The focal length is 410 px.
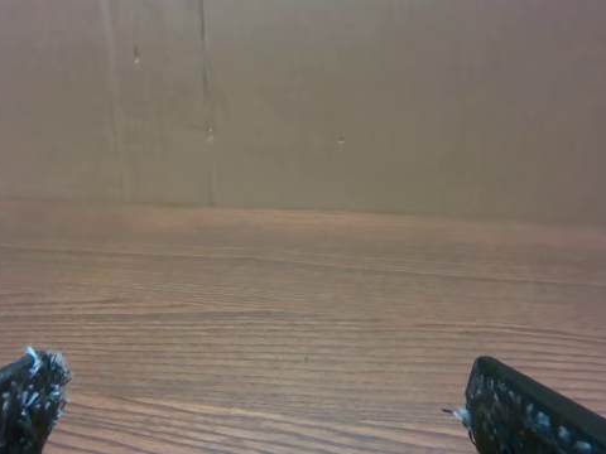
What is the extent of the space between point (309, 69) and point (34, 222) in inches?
17.92

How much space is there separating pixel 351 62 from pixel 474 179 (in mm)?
242

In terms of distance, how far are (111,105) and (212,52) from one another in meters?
0.175

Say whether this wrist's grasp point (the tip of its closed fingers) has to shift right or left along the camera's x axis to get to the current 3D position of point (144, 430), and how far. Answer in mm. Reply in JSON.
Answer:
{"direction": "left", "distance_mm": 104}

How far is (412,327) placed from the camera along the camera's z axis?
0.395 metres

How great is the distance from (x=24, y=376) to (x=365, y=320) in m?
0.352

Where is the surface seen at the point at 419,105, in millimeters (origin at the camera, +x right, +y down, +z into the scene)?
(157, -165, 567)

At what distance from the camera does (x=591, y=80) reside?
0.545 m

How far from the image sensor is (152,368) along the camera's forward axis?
1.092 ft

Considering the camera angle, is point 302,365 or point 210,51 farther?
point 210,51

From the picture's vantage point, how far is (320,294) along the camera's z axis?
43.7 centimetres

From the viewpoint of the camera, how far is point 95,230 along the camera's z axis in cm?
55.7

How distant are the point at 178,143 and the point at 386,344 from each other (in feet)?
1.385

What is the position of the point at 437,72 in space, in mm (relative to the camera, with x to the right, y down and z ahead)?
(175, -203, 549)

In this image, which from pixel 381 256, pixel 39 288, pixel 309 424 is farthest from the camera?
pixel 381 256

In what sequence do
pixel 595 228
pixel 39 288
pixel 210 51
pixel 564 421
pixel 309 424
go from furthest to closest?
pixel 595 228 → pixel 210 51 → pixel 39 288 → pixel 309 424 → pixel 564 421

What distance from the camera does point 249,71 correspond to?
22.00 inches

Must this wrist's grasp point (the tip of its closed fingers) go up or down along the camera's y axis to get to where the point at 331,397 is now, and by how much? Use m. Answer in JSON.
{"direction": "down", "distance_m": 0.097}

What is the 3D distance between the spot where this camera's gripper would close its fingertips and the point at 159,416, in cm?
24.4

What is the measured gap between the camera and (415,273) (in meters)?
0.483

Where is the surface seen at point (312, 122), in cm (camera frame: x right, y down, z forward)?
(1.2, -14.8, 58.5)

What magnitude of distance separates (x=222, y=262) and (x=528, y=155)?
44.3cm

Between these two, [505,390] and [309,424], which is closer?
[505,390]

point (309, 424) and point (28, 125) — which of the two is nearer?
point (309, 424)

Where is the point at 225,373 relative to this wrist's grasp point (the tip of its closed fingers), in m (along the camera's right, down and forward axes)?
(-0.056, 0.086, 0.237)

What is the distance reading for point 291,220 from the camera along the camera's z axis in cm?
60.3

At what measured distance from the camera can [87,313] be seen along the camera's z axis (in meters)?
0.393
